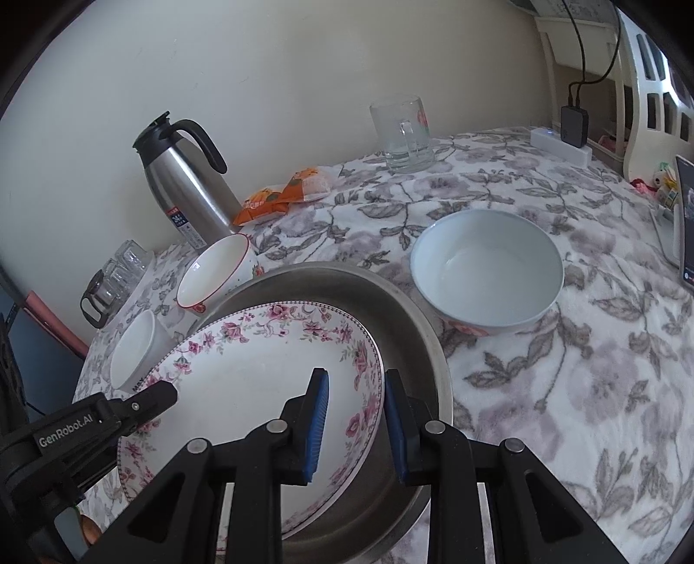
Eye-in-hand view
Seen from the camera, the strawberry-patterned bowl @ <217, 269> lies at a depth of 33 cm.
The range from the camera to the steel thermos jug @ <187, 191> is 35 cm.
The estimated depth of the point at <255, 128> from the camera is 43 cm.
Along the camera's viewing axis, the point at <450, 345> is 19 cm out.
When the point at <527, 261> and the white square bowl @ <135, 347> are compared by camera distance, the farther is the white square bowl @ <135, 347>.
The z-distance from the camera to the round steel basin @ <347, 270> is 19 cm.
